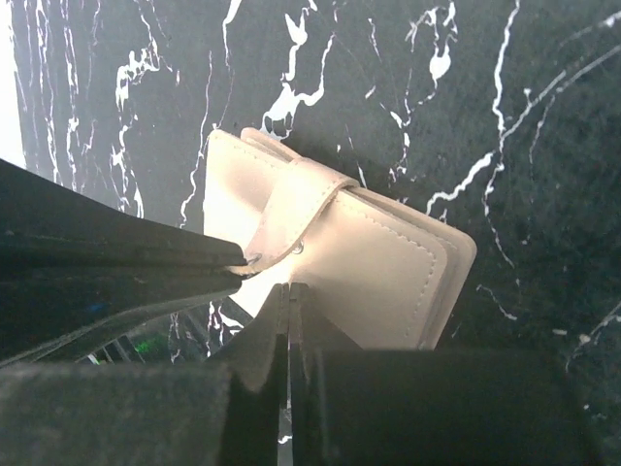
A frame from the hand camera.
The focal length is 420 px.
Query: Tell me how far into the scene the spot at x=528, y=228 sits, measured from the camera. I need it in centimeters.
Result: 10.9cm.
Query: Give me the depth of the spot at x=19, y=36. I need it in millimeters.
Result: 380mm.
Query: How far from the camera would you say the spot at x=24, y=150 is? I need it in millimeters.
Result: 457mm.
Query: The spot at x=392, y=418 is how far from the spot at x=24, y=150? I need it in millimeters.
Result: 546mm.
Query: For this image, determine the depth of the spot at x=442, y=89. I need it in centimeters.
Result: 11.7cm.
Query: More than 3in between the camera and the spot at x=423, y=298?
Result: Yep.
